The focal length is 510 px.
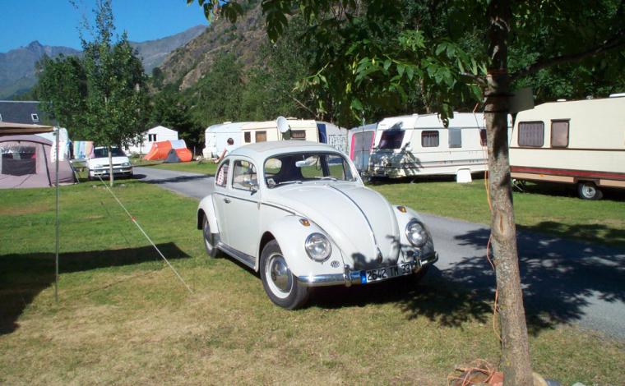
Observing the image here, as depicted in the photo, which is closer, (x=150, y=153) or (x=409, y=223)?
(x=409, y=223)

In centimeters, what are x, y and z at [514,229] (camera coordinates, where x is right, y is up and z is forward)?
(131, -24, 329)

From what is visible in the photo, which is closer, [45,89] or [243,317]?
[243,317]

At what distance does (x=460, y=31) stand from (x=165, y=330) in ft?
12.8

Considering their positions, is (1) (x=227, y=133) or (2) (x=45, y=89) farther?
(2) (x=45, y=89)

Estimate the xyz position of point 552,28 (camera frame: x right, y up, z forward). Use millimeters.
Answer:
(1953, 1343, 4125)

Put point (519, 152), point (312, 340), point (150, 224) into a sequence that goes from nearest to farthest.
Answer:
point (312, 340) → point (150, 224) → point (519, 152)

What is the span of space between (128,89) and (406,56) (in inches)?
809

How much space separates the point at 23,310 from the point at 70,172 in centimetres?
1964

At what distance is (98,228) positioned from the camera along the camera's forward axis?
11.4 meters

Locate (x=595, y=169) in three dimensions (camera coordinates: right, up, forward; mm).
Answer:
(7496, 620, 13398)

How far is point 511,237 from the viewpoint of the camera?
326 centimetres

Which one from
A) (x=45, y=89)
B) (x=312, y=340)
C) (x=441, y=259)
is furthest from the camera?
(x=45, y=89)

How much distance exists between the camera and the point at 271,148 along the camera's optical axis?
6.97m

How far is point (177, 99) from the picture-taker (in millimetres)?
60188

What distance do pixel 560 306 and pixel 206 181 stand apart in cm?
1945

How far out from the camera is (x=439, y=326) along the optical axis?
4918 mm

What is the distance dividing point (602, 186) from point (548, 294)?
8.96 meters

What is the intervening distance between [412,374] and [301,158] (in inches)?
143

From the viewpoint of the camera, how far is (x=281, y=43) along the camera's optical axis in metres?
34.8

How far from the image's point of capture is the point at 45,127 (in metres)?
6.07

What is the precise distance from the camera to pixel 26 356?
15.2ft

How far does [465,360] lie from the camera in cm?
416
